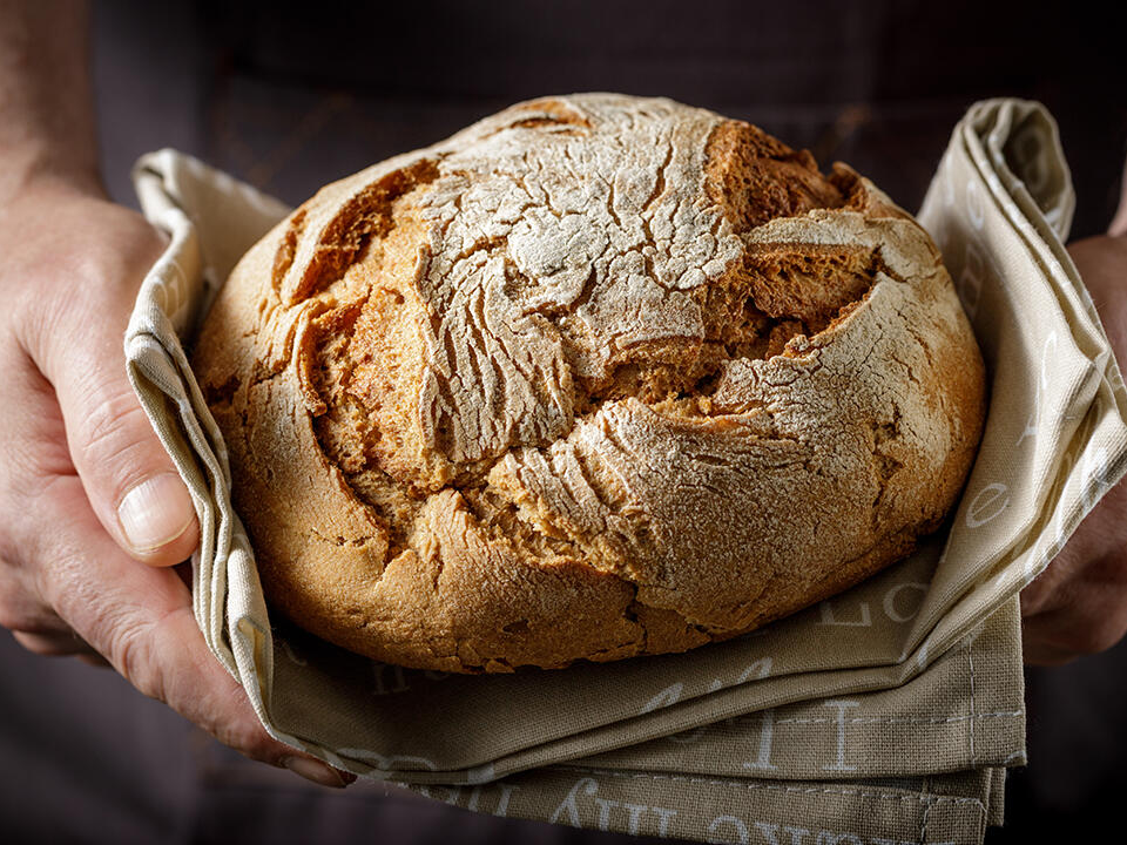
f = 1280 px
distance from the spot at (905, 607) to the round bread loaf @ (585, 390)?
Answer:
about 4.8 inches
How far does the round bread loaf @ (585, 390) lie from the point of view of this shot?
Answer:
about 14.9 inches
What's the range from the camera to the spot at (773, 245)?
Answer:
about 15.7 inches
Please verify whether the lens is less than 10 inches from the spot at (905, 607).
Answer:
no
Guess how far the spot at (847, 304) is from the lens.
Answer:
about 15.8 inches
